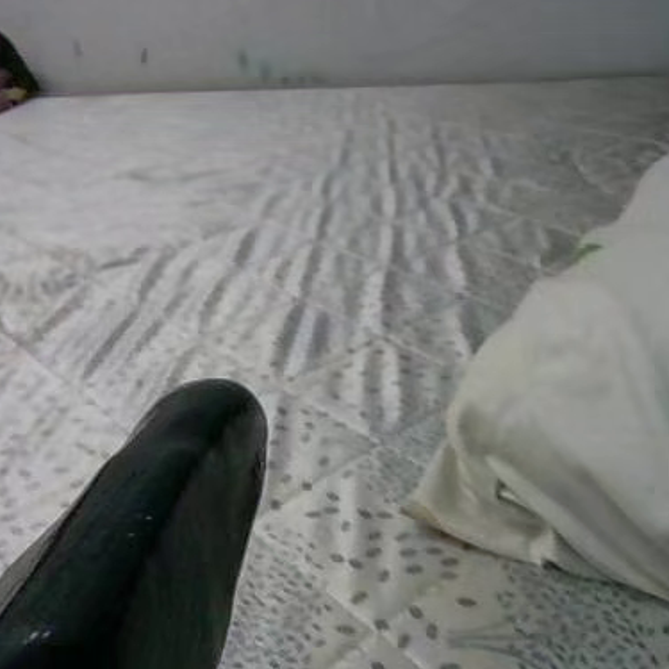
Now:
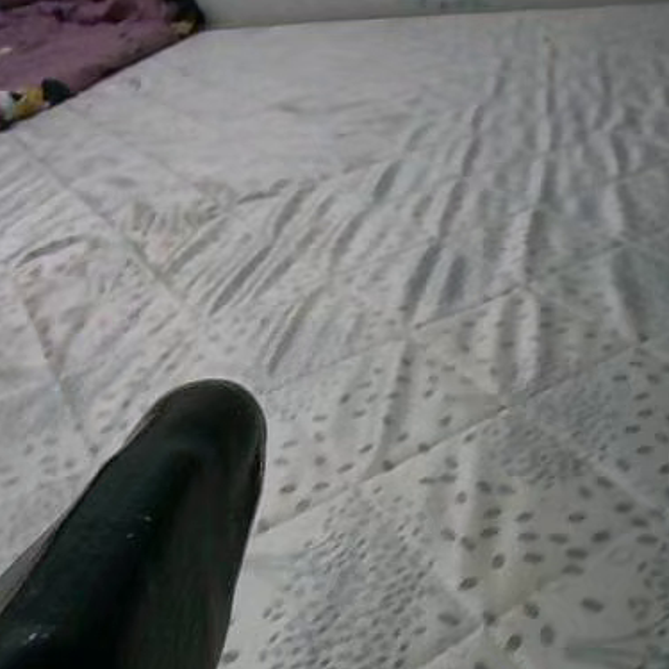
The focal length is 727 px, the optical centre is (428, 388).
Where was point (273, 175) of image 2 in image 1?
[131, 243]
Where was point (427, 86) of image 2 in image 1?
[275, 157]
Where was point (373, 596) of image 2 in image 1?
[275, 619]
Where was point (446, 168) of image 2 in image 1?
[302, 234]
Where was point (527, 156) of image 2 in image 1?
[375, 221]
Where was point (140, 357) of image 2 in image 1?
[12, 424]
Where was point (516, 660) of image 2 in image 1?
[408, 656]
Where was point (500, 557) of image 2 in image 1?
[385, 572]
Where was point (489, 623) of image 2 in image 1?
[381, 628]
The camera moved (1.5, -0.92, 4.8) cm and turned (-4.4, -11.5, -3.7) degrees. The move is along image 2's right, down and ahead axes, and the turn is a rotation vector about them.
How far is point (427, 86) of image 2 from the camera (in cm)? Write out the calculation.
Match in image 1: (275, 157)
Lens distortion: small
Without the rotation = (275, 157) rotated by (4.4, 11.5, 3.7) degrees = (438, 94)
Parallax in x = 438 - 427 = 11 px
Pixels from centre = 438 - 428 = 10 px
Depth = (focal length · move right - pixels from centre · move ahead) / parallax = (727 · 1.5 - 10 · 4.8) / 11 = (1090.5 - 48) / 11 = 1042.5 / 11 = 94.8 cm
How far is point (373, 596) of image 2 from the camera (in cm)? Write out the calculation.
Match in image 1: (275, 619)
Lens distortion: small
Without the rotation = (275, 619) rotated by (4.4, 11.5, 3.7) degrees = (413, 549)
Parallax in y = 549 - 596 = -47 px
Pixels from centre = 549 - 388 = 161 px
Depth = (focal length · move down - pixels from centre · move ahead) / parallax = (727 · (-0.92) - 161 · 4.8) / (-47) = (-668.84 - 772.8) / (-47) = -1441.64 / (-47) = 30.7 cm
